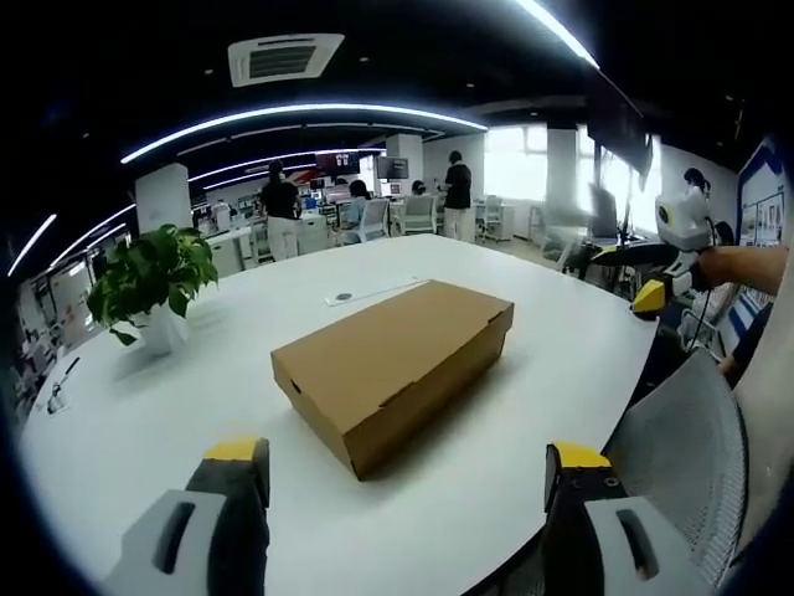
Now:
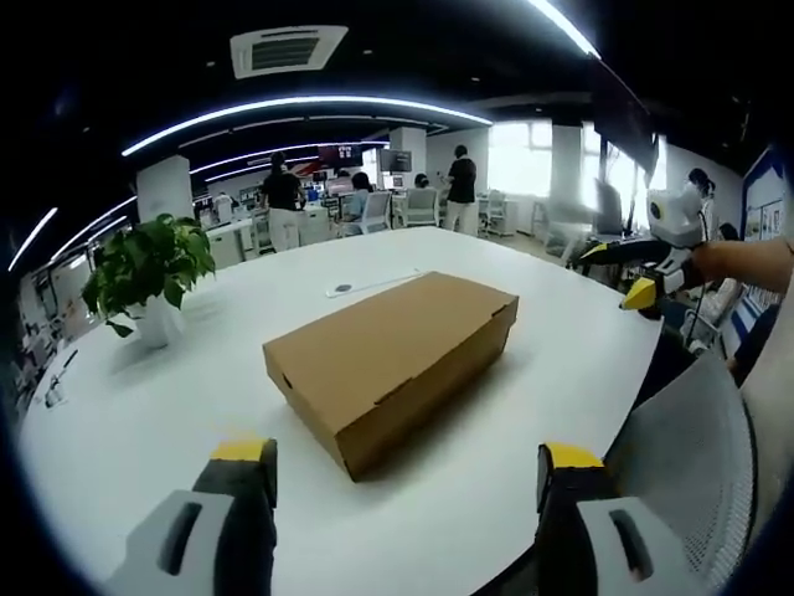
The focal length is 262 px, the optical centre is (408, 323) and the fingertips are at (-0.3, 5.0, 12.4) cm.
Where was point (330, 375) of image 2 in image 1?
[337, 380]
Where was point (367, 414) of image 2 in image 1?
[373, 415]
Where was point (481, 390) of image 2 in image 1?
[480, 393]
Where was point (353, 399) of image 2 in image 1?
[358, 403]
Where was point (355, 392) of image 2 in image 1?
[360, 396]
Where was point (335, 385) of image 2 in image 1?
[342, 389]
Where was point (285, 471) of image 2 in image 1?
[291, 471]
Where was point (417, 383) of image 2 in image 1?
[418, 386]
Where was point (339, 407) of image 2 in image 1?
[346, 410]
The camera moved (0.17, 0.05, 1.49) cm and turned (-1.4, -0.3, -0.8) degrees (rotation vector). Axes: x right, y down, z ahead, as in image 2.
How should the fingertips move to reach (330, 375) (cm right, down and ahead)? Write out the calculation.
Match in image 1: (337, 380)
Lens distortion: small
With the camera's turn undone = (337, 380) rotated by (1.4, 0.3, 0.8) degrees = (338, 372)
Parallax in x = 338 - 330 = 8 px, too small to triangulate
Depth by eye: about 21.9 cm
Right of the camera: about -6.8 cm
Down from the camera: about 4.6 cm
From the fingertips = (right, down, depth) - fingertips = (-6.8, 4.6, 21.9) - (-0.3, 5.0, 12.4) = (-6.5, -0.4, 9.5) cm
Between the fingers? no
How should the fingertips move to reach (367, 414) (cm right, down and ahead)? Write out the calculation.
Match in image 1: (373, 415)
Lens distortion: small
With the camera's turn undone = (373, 415) rotated by (1.4, 0.3, 0.8) degrees = (373, 407)
Parallax in y = 407 - 414 = -7 px, too small to triangulate
Depth by eye: about 18.9 cm
Right of the camera: about -3.1 cm
Down from the camera: about 6.9 cm
From the fingertips = (right, down, depth) - fingertips = (-3.1, 6.9, 18.9) - (-0.3, 5.0, 12.4) = (-2.8, 1.9, 6.5) cm
Between the fingers? no
